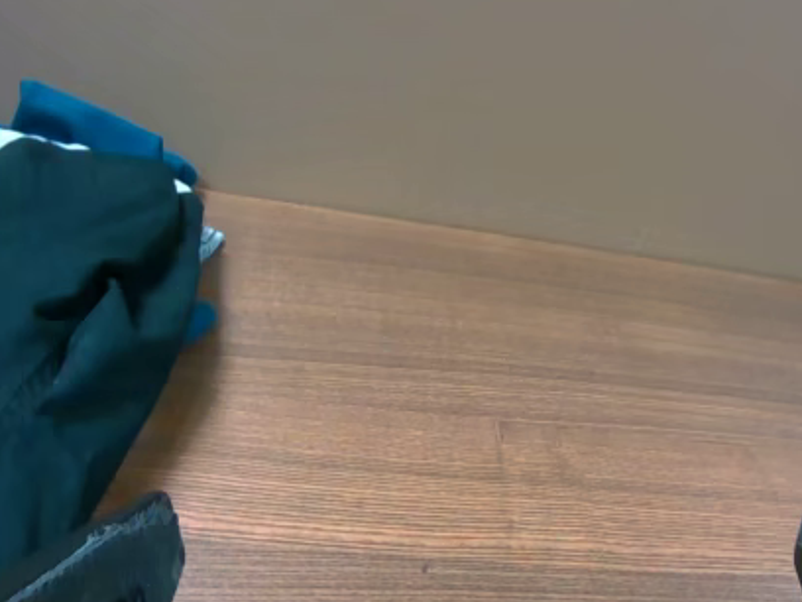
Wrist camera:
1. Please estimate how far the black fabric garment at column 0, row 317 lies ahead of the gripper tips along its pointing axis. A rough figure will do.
0.16 meters
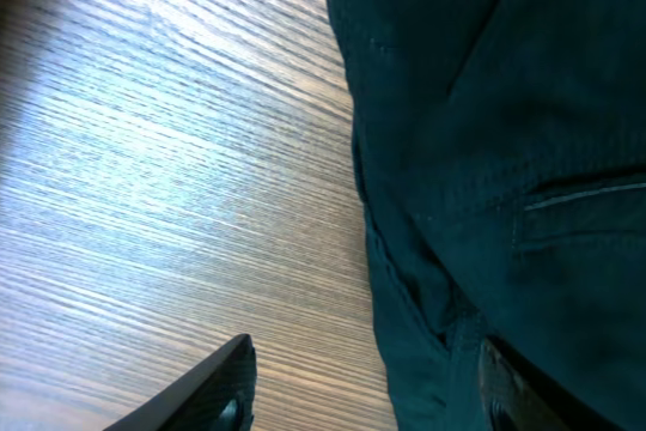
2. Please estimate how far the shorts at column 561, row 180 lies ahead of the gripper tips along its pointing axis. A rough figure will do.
0.05 meters
